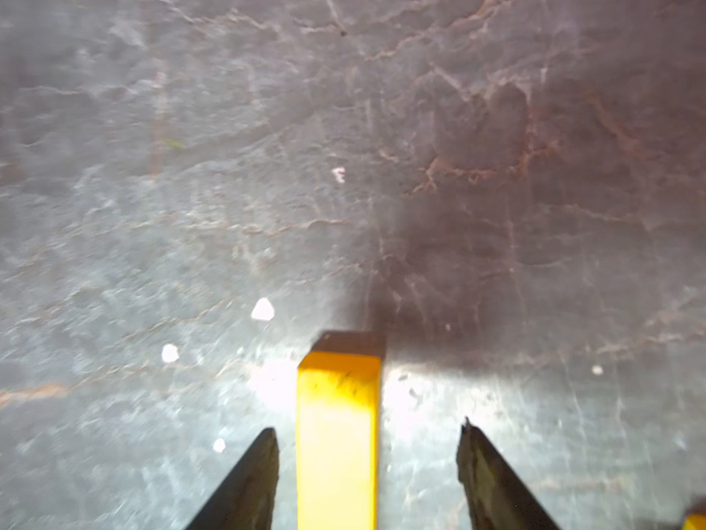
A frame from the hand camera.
<question>Which way and how far, horizontally and vertically, to line the fingers up with the block @ x=338, y=459? Roughly is fine.</question>
<answer>0 inches left, 1 inch down.</answer>
